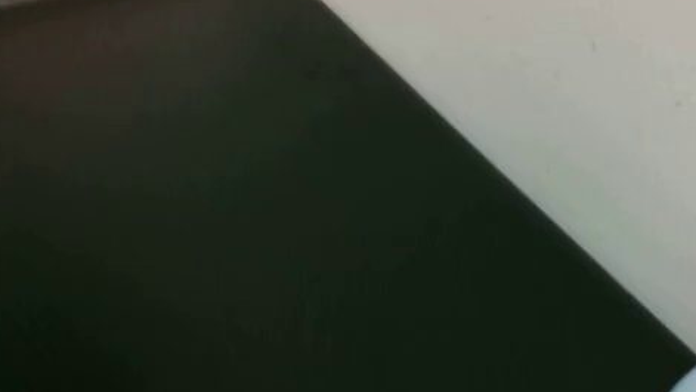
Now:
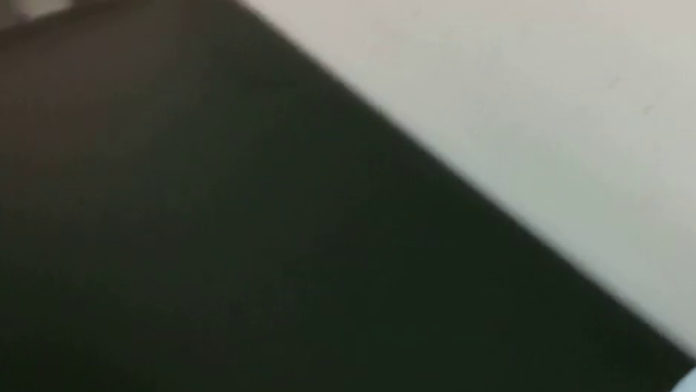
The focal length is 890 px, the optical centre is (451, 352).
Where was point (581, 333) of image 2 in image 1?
[608, 347]
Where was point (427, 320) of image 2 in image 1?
[461, 319]
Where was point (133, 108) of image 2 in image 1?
[189, 87]
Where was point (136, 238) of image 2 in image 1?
[185, 213]
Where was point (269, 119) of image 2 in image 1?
[320, 110]
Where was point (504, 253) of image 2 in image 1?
[539, 263]
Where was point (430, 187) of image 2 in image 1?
[472, 191]
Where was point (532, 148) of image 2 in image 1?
[577, 164]
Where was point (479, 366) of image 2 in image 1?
[508, 368]
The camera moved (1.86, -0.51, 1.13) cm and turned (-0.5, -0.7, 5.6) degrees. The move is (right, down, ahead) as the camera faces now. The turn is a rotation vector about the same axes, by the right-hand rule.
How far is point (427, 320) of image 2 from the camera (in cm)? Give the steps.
Same point in image 1: (461, 319)
Lens distortion: small
Corrected for the turn = (461, 319) rotated by (0.5, 0.7, -5.6) degrees = (468, 310)
Parallax in x = 468 - 427 = 41 px
Pixels from centre = 468 - 451 = 17 px
Depth = (focal length * move right - pixels from centre * move ahead) / parallax = (890 * 1.86 - 17 * 1.13) / 41 = (1655.4 - 19.21) / 41 = 1636.19 / 41 = 39.9 cm
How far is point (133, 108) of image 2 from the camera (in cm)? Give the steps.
Same point in image 1: (189, 87)
Lens distortion: small
Corrected for the turn = (189, 87) rotated by (0.5, 0.7, -5.6) degrees = (175, 106)
Parallax in x = 175 - 133 = 42 px
Pixels from centre = 175 - 451 = -276 px
Depth = (focal length * move right - pixels from centre * move ahead) / parallax = (890 * 1.86 - (-276) * 1.13) / 42 = (1655.4 - (-311.88)) / 42 = 1967.28 / 42 = 46.8 cm
